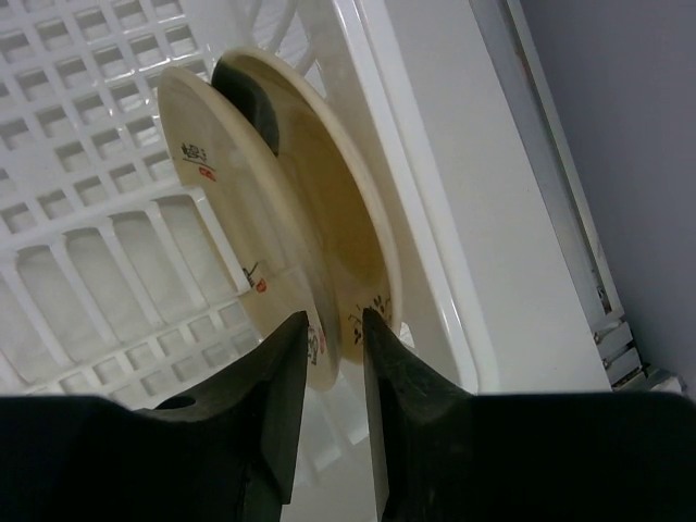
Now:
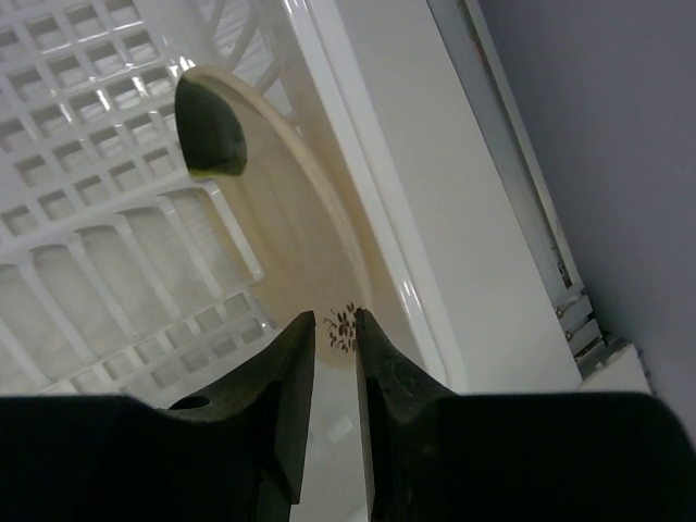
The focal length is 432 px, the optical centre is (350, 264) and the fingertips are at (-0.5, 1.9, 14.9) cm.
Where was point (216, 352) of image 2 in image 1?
[210, 361]
